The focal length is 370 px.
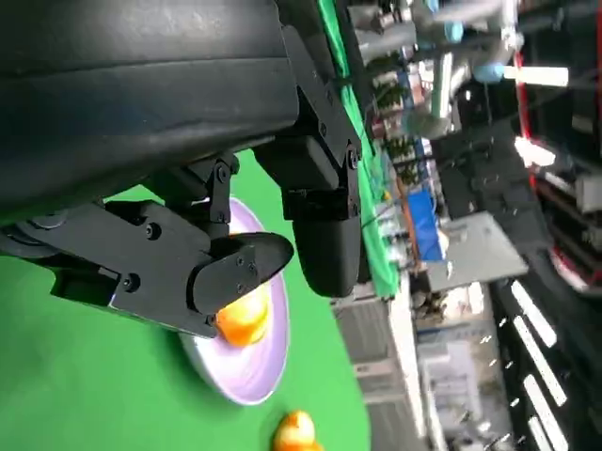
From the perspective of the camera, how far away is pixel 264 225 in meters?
0.488

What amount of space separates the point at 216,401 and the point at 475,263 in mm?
1338

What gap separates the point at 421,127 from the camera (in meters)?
1.852

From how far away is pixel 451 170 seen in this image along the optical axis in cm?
236.6

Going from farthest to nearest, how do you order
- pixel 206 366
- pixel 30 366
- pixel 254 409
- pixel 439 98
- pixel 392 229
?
1. pixel 439 98
2. pixel 392 229
3. pixel 254 409
4. pixel 206 366
5. pixel 30 366

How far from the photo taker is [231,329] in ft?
1.061

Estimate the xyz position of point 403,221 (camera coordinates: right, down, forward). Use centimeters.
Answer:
(29.9, -1.8, 114.5)

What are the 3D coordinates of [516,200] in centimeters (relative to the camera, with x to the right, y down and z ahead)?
(123.7, -15.6, 216.1)

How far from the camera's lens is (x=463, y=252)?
1513 millimetres

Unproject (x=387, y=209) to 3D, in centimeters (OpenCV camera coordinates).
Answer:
(24.3, -5.4, 111.7)

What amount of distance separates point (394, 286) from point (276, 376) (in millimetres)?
828

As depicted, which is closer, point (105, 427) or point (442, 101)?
point (105, 427)

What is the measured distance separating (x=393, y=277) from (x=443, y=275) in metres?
0.309

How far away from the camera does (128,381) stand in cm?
23.1

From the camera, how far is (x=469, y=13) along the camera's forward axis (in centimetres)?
142.0

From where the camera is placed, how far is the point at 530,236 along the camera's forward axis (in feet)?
6.850

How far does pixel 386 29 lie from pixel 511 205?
131.1cm

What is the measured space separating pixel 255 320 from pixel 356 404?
0.472 metres

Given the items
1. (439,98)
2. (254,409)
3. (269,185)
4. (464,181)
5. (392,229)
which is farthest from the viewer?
(464,181)

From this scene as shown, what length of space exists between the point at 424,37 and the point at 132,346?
1.593 meters

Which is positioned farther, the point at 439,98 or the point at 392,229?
the point at 439,98

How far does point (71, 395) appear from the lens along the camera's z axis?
0.195 m

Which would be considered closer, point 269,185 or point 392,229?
point 269,185
